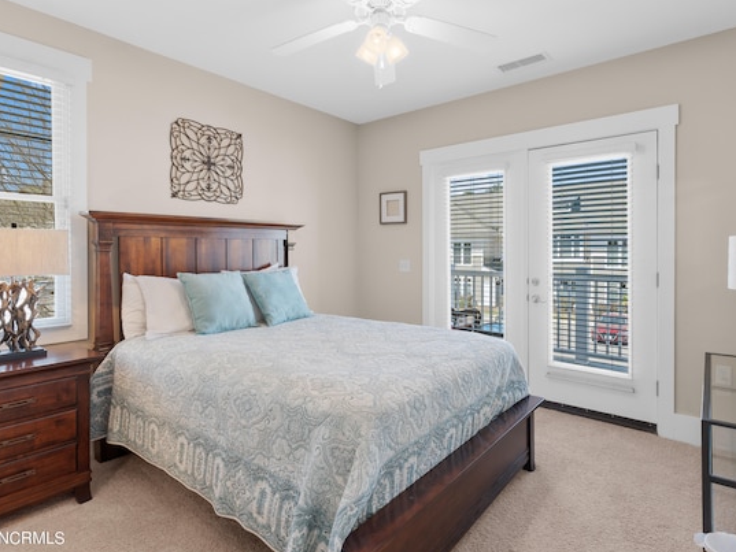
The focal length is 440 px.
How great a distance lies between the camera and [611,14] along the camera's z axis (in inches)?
99.3

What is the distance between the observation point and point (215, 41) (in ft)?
9.62

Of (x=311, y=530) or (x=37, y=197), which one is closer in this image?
(x=311, y=530)

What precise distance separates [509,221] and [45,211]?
327 centimetres

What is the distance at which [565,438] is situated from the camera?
2.97 meters

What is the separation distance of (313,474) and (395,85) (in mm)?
3145

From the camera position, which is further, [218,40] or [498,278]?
[498,278]

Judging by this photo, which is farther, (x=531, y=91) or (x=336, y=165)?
(x=336, y=165)

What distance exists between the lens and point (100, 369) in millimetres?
2551

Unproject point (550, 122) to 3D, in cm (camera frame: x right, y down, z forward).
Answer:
(145, -122, 341)

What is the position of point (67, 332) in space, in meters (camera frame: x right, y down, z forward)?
(-1.84, 0.35, 2.76)

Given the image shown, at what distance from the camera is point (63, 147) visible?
8.96ft

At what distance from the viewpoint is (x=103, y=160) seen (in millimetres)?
2869

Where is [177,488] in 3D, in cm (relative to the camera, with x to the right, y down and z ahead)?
(-103, 115, 241)

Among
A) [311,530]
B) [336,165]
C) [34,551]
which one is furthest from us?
[336,165]

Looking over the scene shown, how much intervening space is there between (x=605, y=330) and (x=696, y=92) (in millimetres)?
1718

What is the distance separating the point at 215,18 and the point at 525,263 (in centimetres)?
281

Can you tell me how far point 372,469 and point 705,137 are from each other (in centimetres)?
299

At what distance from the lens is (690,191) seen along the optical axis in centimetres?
283

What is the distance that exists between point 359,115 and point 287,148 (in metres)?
0.91

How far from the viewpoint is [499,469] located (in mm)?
2236

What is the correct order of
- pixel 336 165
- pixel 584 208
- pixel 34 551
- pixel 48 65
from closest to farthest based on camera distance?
1. pixel 34 551
2. pixel 48 65
3. pixel 584 208
4. pixel 336 165

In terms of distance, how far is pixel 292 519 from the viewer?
59.4 inches
